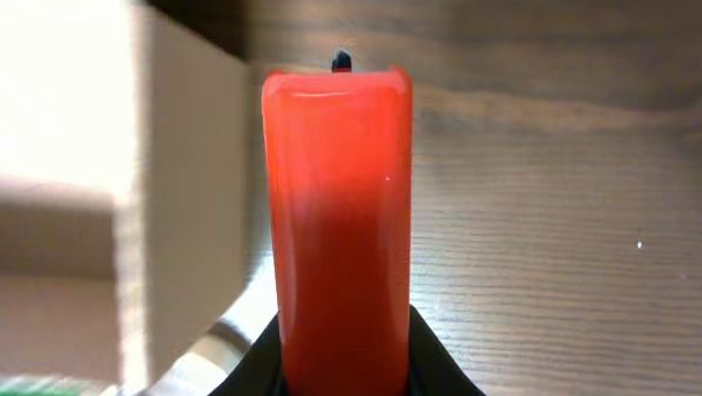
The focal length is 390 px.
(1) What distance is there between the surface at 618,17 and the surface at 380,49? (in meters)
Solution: 0.122 m
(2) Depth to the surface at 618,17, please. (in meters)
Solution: 0.192 m
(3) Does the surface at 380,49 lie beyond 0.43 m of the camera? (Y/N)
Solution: N
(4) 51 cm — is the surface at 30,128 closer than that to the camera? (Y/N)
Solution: Y
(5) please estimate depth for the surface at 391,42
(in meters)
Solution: 0.205 m
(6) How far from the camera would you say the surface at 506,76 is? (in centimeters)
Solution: 20.1 cm
